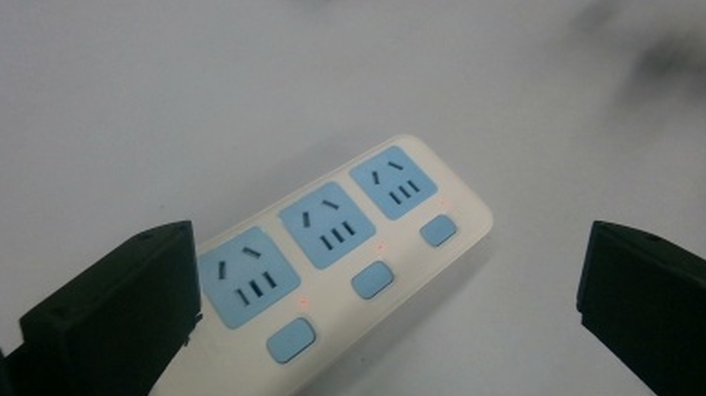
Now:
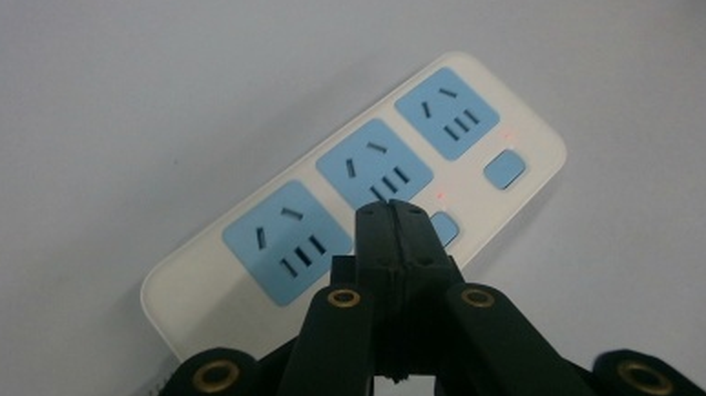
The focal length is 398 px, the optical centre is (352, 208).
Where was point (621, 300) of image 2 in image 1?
[547, 357]
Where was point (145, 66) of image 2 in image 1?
[149, 129]
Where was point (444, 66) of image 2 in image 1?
[394, 145]
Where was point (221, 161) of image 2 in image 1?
[201, 209]
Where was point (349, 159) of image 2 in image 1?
[305, 212]
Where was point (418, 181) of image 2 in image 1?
[362, 234]
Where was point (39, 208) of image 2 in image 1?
[37, 237]
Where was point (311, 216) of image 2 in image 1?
[267, 255]
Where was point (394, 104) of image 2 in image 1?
[349, 172]
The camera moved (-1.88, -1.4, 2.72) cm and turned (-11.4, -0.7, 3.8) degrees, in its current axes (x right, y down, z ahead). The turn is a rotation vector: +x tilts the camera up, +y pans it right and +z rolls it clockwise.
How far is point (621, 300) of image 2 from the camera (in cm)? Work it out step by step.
Same point in image 1: (547, 357)
Lens distortion: small
Corrected for the turn = (547, 357) rotated by (11.4, 0.7, -3.8) degrees = (550, 260)
Parallax in x = 550 - 621 = -71 px
Pixels from centre = 550 - 352 = 198 px
Depth = (focal length · move right - pixels from centre · move ahead) / parallax = (398 · (-1.88) - 198 · 2.72) / (-71) = (-748.24 - 538.56) / (-71) = -1286.8 / (-71) = 18.1 cm
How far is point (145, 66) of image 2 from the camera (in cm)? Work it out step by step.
Same point in image 1: (149, 129)
Lens distortion: small
Corrected for the turn = (149, 129) rotated by (11.4, 0.7, -3.8) degrees = (136, 58)
Parallax in x = 136 - 145 = -9 px, too small to triangulate
Estimated depth ≈ 18.9 cm
